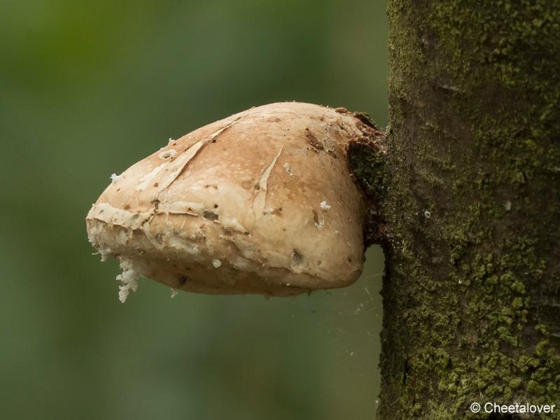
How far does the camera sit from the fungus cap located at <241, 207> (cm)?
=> 29 centimetres
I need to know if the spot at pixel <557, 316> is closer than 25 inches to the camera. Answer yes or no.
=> Yes
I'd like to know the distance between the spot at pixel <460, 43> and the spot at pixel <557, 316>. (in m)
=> 0.09 metres
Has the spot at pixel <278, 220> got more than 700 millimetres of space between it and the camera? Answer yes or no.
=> No
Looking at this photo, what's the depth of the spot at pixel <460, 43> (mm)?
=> 273 millimetres
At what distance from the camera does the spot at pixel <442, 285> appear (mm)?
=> 293 millimetres
